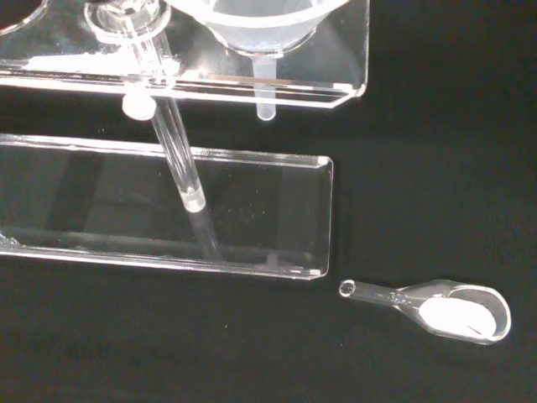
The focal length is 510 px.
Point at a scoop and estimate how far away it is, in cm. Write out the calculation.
Location: (454, 310)
Edge pixels: (340, 287), (510, 321)
Size in the image = √((510 - 340)² + (321 - 287)²) = 173 px
Actual size ≈ 10.8 cm
Distance = focal length × actual size / size in the image = 510 × 10.8 / 173 = 31.8 cm
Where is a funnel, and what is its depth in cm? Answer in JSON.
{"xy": [263, 29], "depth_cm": 17.5}
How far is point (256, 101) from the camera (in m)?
0.204
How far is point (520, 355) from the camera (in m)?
0.326
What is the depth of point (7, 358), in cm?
32.9
